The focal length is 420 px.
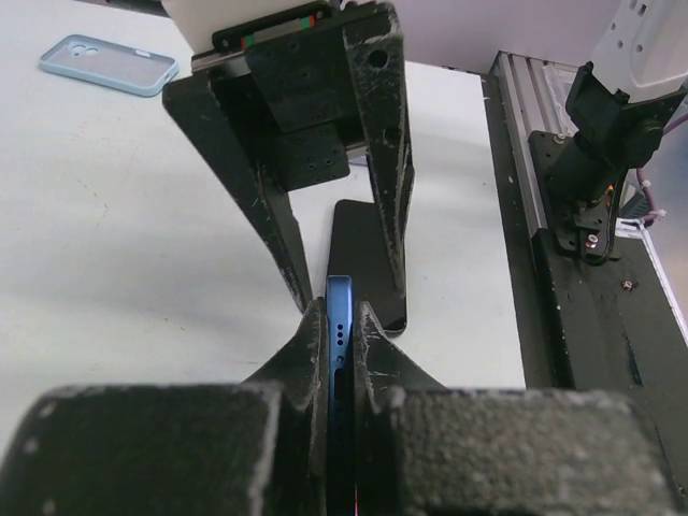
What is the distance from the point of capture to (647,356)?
367 mm

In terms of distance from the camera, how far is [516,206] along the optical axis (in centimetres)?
47.6

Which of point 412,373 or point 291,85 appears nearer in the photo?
point 412,373

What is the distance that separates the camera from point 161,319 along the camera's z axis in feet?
1.102

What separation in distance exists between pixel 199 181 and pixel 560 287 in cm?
37.3

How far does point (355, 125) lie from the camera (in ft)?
0.684

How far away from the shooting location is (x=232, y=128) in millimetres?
181

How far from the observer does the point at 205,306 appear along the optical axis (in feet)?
1.139

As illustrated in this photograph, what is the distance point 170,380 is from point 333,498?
0.822 ft

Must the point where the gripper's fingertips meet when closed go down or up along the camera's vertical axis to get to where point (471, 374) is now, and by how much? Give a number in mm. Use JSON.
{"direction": "down", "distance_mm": 75}

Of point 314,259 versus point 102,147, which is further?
point 102,147

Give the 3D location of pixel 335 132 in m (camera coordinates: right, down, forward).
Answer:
(-0.006, -0.065, 0.213)

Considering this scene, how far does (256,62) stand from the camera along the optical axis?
16.9 cm

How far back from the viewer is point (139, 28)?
1.919 ft

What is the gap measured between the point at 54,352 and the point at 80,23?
0.502 metres

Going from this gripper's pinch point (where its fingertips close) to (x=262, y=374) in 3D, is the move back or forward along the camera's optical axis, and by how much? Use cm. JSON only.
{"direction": "back", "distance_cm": 5.9}

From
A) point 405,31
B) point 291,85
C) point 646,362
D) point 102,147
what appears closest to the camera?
point 291,85

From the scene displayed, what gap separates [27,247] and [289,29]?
329 mm

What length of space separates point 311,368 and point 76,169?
1.423 feet

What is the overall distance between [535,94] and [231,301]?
0.532m

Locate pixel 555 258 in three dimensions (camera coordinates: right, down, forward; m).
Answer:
(0.208, -0.003, 0.420)

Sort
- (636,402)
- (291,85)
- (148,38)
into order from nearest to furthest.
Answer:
(291,85), (636,402), (148,38)

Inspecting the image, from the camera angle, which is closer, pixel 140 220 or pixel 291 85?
pixel 291 85

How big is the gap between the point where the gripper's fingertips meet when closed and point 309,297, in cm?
8.1

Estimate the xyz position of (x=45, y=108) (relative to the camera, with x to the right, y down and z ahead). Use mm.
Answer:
(-338, -172, 465)

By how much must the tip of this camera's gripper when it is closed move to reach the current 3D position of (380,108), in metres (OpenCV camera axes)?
(0.015, -0.081, 0.025)

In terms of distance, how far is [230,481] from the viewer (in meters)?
0.036
